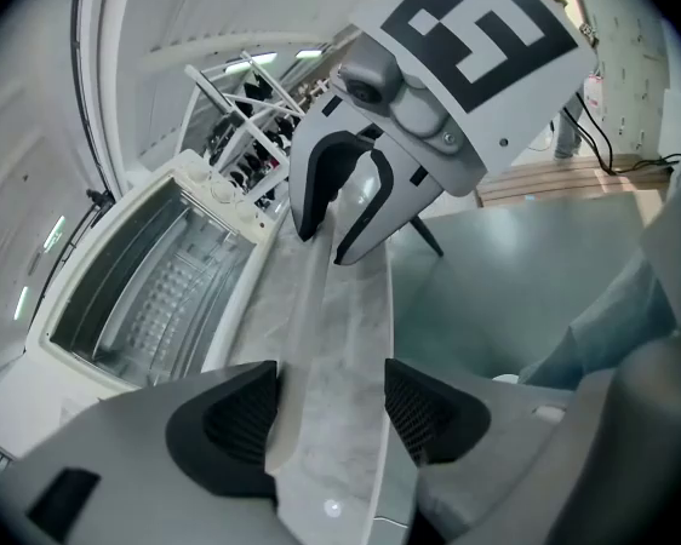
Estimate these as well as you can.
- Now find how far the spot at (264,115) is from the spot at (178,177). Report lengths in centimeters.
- 131.2 centimeters
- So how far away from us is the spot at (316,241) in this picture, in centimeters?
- 15.3 centimeters
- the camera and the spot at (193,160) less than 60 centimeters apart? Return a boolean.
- true
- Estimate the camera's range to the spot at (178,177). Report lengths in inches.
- 9.3 inches
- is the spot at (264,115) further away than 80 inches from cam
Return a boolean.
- false
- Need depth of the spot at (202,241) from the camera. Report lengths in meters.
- 0.361 meters
